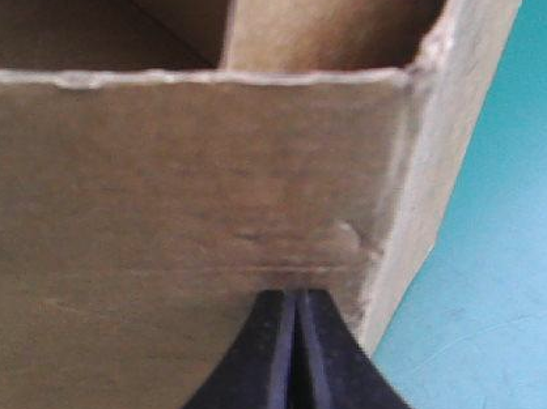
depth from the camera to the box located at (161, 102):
8.8cm.
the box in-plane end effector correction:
1.8cm left, then 5.0cm up.
